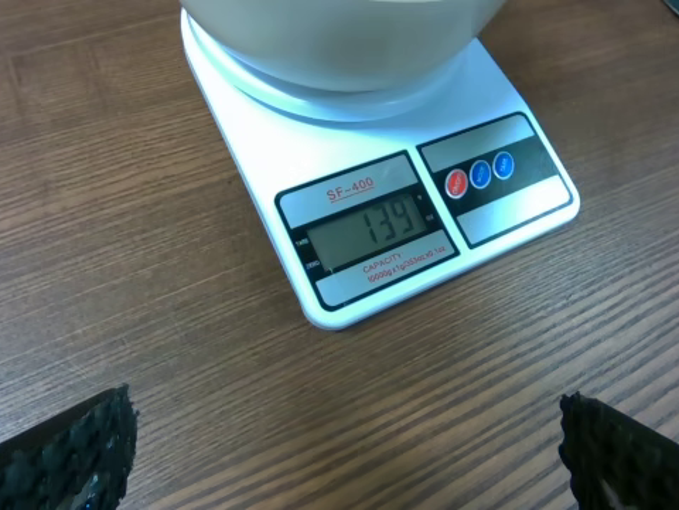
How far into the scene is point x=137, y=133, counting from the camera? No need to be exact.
23 centimeters.
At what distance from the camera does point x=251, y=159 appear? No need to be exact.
20 centimeters.
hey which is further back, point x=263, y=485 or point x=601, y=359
Point x=601, y=359.
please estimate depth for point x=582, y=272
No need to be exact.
23 centimeters.
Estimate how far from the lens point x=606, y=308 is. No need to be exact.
22 centimeters.
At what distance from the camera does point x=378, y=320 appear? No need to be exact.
20 centimeters.
